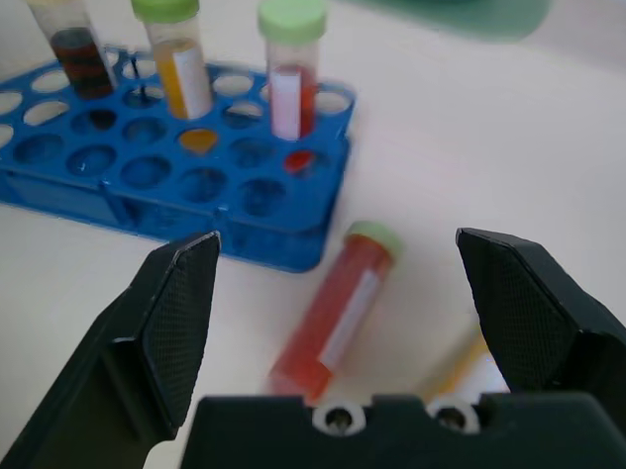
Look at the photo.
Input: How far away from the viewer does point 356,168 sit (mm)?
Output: 288 millimeters.
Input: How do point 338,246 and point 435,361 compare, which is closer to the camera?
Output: The nearer one is point 435,361.
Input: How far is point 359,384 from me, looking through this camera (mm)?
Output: It's 202 millimeters away.
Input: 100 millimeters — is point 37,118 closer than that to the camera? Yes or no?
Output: no
